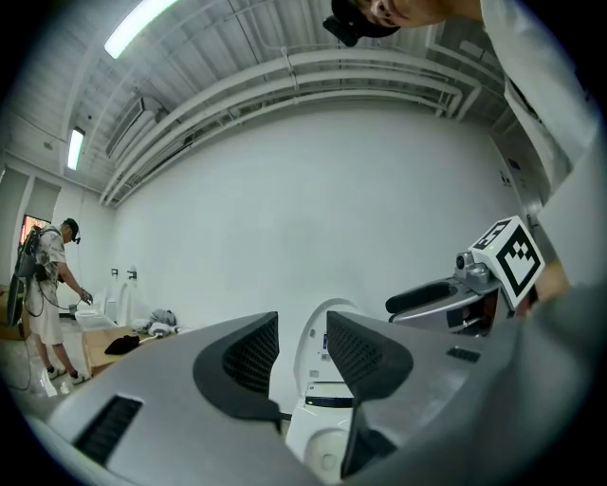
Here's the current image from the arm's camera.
Between the lid at column 305, row 356 and the surface at column 280, row 225, what's the distance?
(A) 543 mm (B) 774 mm (C) 381 mm (D) 268 mm
B
Estimate the camera's range to the lid at column 305, row 356.
(A) 628 mm (B) 294 mm
A
Range to the surface at column 311, row 177?
(A) 2037 mm (B) 438 mm (C) 203 mm (D) 945 mm
D
Now determine: the surface at column 201, row 245 or the surface at column 260, row 268, which is farther from the camera?
(A) the surface at column 201, row 245 (B) the surface at column 260, row 268
A
